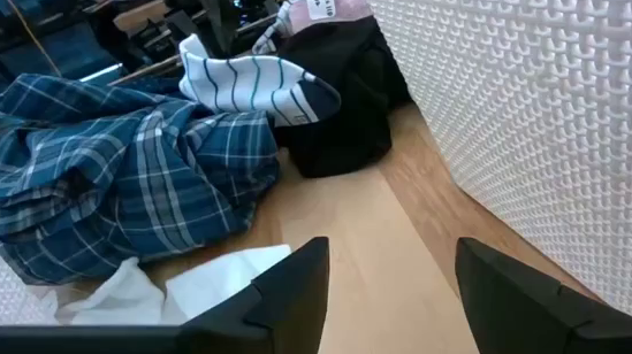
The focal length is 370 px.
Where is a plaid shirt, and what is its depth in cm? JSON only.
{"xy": [131, 175], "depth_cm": 25.2}
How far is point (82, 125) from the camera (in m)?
0.269
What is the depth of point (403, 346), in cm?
18.7
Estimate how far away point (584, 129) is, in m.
0.113
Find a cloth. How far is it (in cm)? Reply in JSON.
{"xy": [254, 83], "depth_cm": 32.1}
